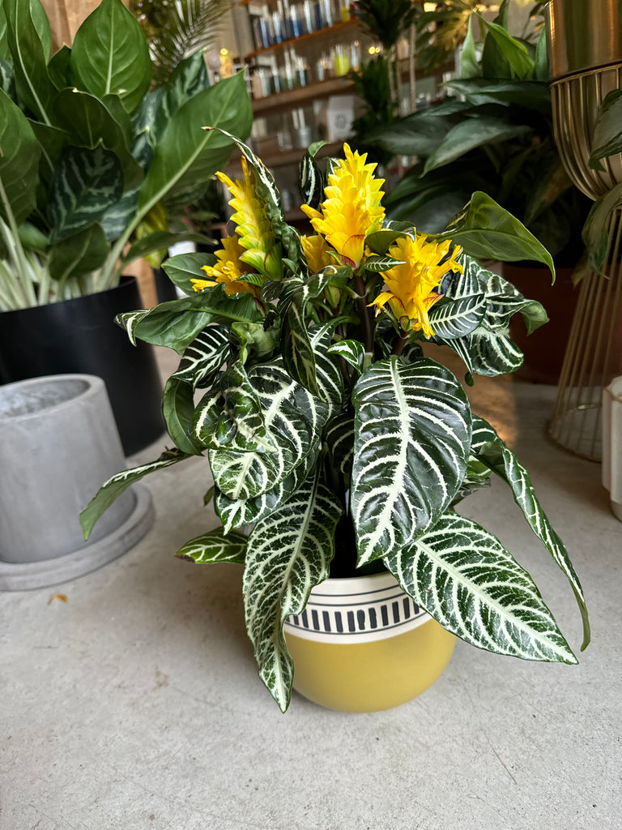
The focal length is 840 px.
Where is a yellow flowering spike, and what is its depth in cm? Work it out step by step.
Position in the image: (253, 226)
Edge pixels: (242, 156), (271, 279)
Size in the image = √((271 - 242)² + (279 - 156)²) = 126 px
Real size ≈ 9.4 cm
Depth = focal length × real size / size in the image = 840 × 9.4 / 126 = 62.7 cm
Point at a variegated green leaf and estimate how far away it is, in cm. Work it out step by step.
Position in the image: (287, 577)
Edge pixels: (267, 688), (317, 474)
Size in the image = √((317 - 267)² + (688 - 474)²) = 220 px
Real size ≈ 17.1 cm
Depth = focal length × real size / size in the image = 840 × 17.1 / 220 = 65.3 cm
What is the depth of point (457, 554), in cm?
63.7
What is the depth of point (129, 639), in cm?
90.2
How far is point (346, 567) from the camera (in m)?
0.72
